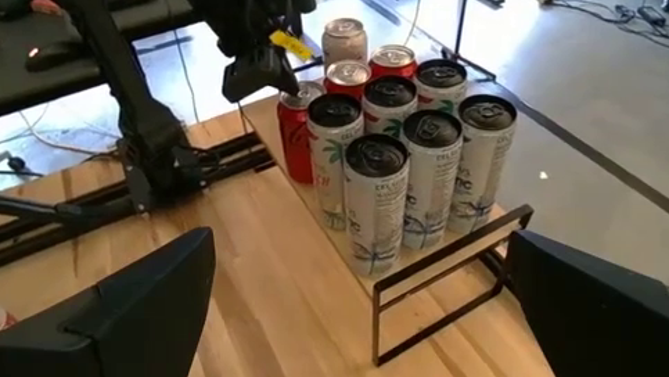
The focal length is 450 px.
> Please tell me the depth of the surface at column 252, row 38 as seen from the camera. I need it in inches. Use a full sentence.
The distance from the camera to the surface at column 252, row 38 is 16.7in.
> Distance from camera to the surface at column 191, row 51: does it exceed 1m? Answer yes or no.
Yes
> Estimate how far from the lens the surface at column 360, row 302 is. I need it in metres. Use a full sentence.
From the viewpoint of this photo, the surface at column 360, row 302 is 0.629m away.
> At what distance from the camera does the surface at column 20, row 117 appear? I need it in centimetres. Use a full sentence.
In this image, the depth of the surface at column 20, row 117 is roughly 237.6cm.
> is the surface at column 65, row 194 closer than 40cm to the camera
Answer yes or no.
No
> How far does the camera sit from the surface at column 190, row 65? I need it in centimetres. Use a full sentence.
From the viewpoint of this photo, the surface at column 190, row 65 is 264.3cm away.
